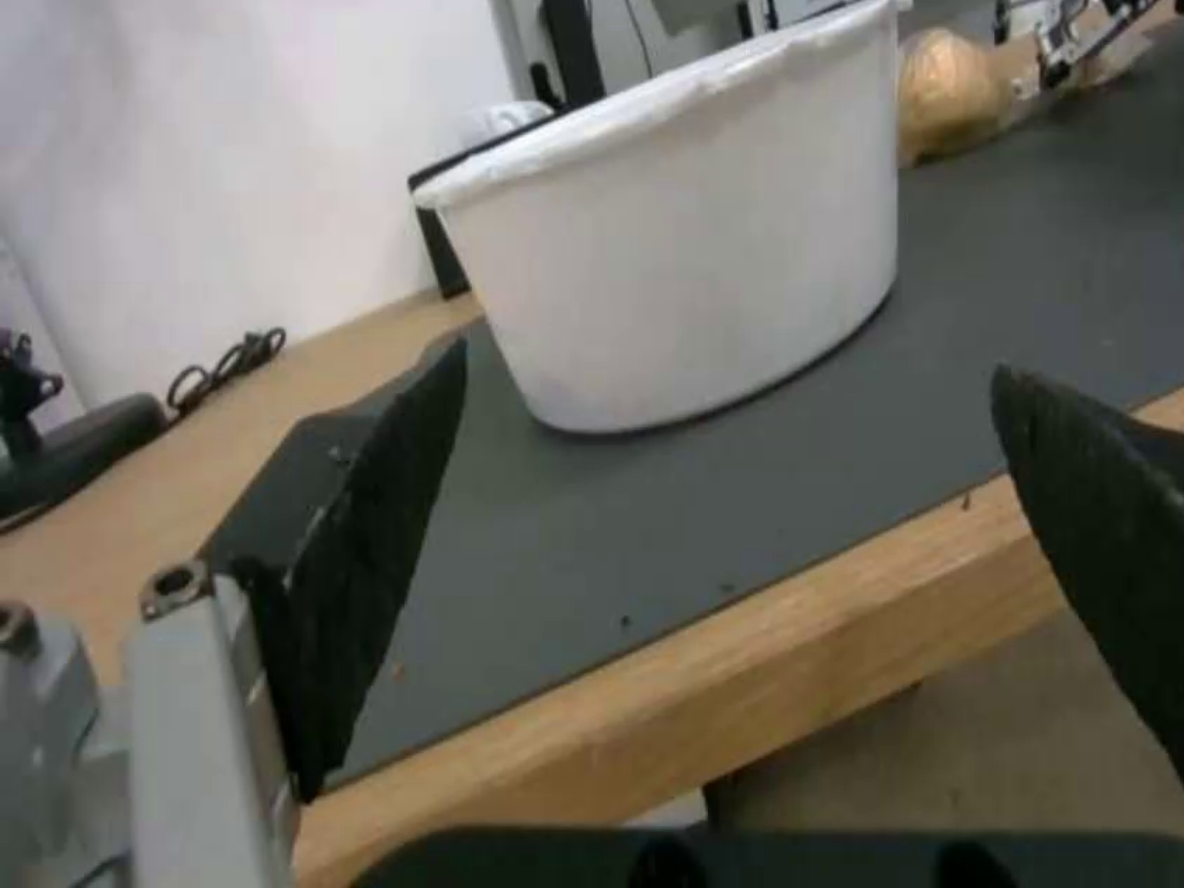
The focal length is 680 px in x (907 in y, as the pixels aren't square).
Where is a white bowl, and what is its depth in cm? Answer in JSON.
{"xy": [681, 239], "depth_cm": 23.2}
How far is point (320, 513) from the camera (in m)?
0.083
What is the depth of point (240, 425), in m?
0.538
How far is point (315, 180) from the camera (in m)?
0.743
